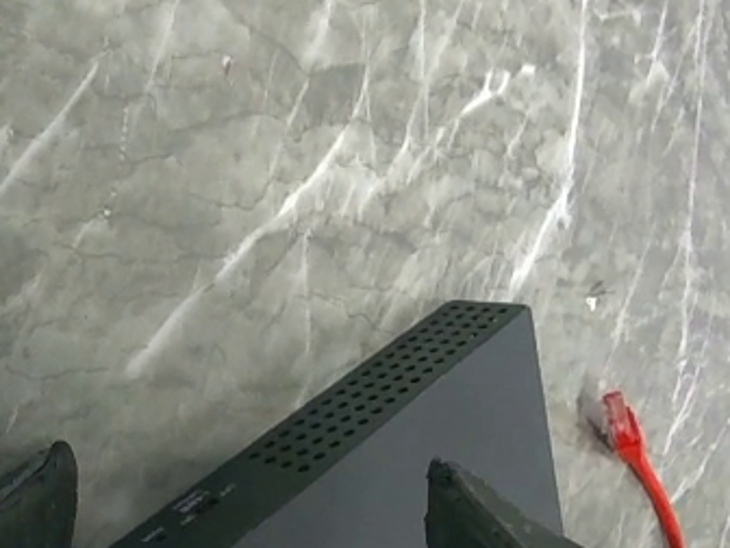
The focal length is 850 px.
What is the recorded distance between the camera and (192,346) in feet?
0.57

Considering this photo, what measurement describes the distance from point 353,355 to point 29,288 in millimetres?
90

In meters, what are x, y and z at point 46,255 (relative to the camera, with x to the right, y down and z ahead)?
(-0.056, -0.003, 0.148)

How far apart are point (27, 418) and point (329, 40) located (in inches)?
4.36

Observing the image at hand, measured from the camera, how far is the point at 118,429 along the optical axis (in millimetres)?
160

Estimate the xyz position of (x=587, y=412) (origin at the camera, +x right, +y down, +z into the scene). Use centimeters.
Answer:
(8.1, 5.1, 31.4)

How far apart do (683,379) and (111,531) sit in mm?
296

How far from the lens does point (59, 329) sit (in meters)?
0.15

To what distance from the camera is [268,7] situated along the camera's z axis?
18.8cm

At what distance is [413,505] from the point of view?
0.19 metres

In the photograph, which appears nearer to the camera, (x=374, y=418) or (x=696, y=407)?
(x=374, y=418)

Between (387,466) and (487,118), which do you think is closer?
(387,466)

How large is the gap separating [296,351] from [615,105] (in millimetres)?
177

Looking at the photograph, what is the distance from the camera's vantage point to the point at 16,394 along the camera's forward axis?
14.3 centimetres

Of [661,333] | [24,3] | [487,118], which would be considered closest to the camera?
[24,3]

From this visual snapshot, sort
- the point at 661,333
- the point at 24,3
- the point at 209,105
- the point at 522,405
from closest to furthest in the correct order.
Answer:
1. the point at 24,3
2. the point at 209,105
3. the point at 522,405
4. the point at 661,333

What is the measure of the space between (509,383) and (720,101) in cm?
23.2

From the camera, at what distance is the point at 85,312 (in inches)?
6.06

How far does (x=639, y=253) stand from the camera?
34.1 centimetres

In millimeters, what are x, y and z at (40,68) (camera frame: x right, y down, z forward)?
(-56, -35, 147)

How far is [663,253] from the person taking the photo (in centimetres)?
36.0

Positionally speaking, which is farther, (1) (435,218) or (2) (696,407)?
(2) (696,407)

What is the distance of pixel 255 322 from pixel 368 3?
0.273ft
